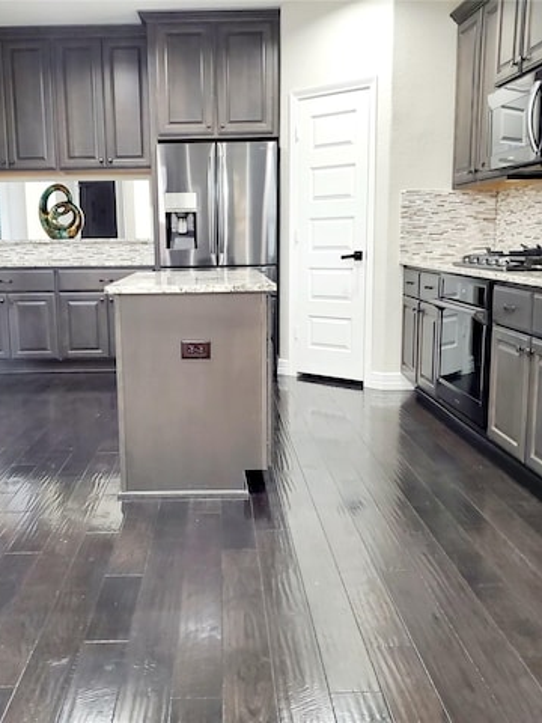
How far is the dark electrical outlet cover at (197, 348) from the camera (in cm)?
277.3
